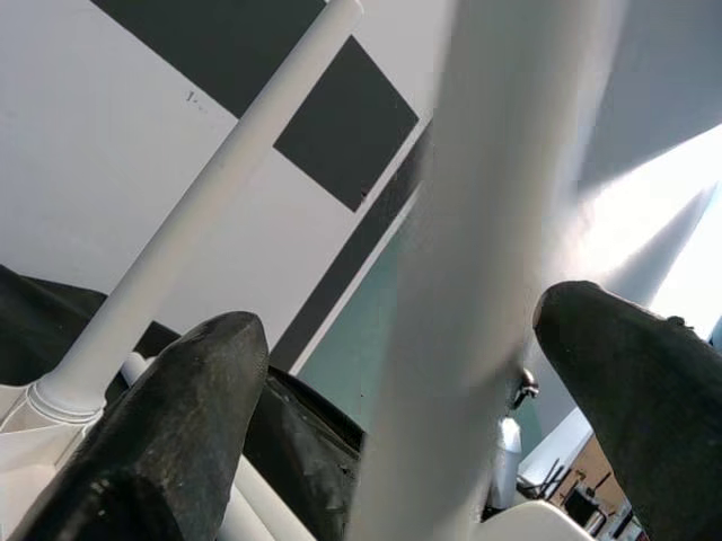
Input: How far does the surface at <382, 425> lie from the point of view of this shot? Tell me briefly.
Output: Looking through the camera, the surface at <382, 425> is about 0.097 m away.
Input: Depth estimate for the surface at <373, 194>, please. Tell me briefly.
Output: The camera is separated from the surface at <373, 194> by 0.830 m.
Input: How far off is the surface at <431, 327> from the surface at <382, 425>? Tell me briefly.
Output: The estimated distance from the surface at <431, 327> to the surface at <382, 425> is 0.024 m.
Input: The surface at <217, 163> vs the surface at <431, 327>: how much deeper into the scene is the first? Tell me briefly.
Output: Measured from the camera, the surface at <217, 163> sits behind the surface at <431, 327> by 0.210 m.
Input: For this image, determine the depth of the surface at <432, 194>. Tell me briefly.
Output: The surface at <432, 194> has a depth from the camera of 0.092 m.
